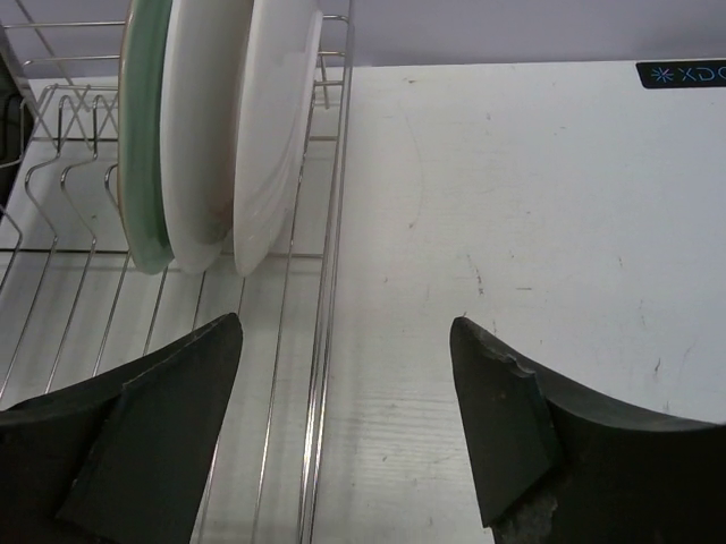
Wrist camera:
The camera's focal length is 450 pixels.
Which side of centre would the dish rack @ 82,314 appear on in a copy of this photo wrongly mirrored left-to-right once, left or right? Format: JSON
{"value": "right"}

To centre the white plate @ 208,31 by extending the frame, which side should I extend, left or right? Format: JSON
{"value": "left"}

